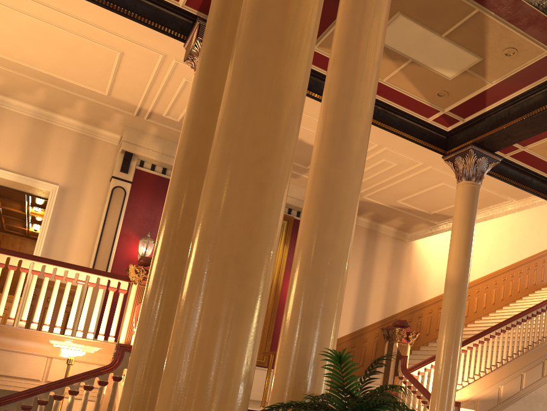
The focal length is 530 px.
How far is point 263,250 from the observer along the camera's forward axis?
6.84ft

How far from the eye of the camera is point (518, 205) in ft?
35.3

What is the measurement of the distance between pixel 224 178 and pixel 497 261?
1462 centimetres

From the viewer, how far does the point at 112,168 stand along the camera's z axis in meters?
11.2

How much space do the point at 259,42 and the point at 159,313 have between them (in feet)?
4.47

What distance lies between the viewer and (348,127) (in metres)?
3.41

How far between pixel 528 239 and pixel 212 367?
52.4 feet

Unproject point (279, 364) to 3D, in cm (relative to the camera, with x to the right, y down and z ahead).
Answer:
(4, 92, 301)

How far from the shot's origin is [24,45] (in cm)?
888

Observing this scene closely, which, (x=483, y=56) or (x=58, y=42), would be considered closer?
(x=483, y=56)

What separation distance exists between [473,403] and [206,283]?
28.1 feet

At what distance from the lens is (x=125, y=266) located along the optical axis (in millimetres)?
10614

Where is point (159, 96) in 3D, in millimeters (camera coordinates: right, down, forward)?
(-1922, -1792, 9527)

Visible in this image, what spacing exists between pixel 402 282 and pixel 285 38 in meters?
11.9

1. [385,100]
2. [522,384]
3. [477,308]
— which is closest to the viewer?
[385,100]

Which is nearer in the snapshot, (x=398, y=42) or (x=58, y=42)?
(x=398, y=42)

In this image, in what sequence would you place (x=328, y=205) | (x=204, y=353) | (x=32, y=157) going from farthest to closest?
(x=32, y=157), (x=328, y=205), (x=204, y=353)

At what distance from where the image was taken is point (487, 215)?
11.5 meters

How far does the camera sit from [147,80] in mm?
9133

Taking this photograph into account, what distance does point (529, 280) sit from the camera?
15392 millimetres

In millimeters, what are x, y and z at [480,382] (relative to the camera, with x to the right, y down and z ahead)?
(3780, 3155, 9034)

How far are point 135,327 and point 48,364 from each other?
1114 mm
